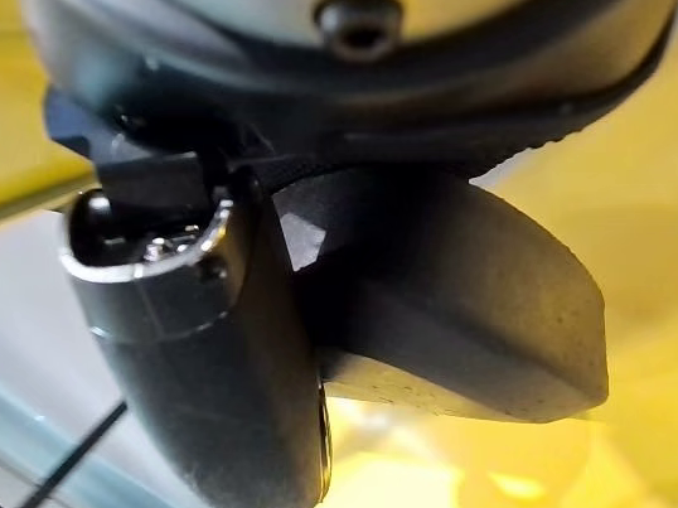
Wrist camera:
- range to the spot at (214, 407) (inches): 2.5
- distance camera to the spot at (262, 406) (inches): 2.5
- 3D distance between the spot at (431, 386) and the spot at (489, 280) (inches): 1.0
- viewer distance to the spot at (489, 280) (inches): 3.2
